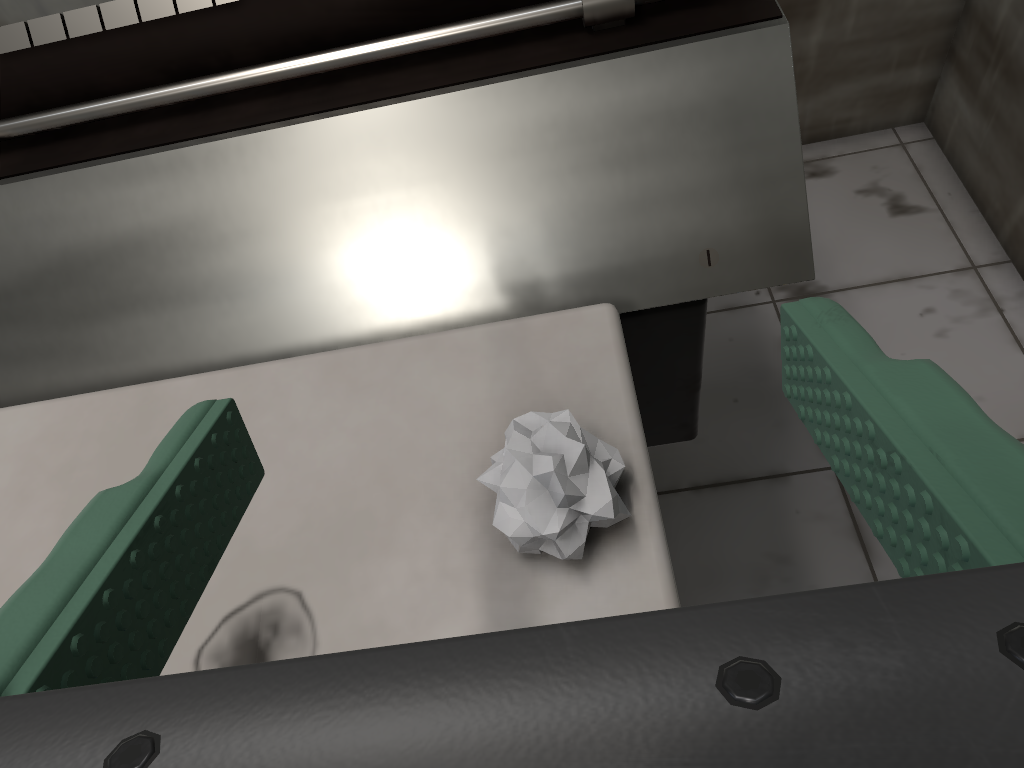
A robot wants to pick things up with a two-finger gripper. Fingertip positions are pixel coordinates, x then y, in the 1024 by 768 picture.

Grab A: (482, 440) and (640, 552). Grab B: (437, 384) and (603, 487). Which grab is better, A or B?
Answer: A

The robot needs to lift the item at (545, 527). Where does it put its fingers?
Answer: [[462, 521], [655, 465]]

